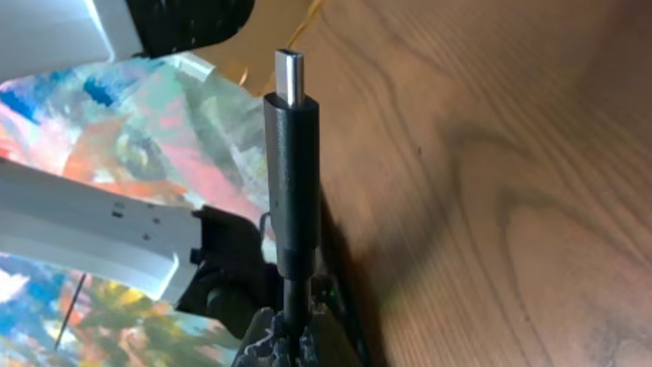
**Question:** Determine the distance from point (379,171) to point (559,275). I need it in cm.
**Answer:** 22.5 centimeters

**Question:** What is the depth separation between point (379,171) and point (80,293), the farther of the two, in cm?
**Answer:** 60.0 centimeters

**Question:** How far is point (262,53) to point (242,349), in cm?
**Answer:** 85.3 centimeters

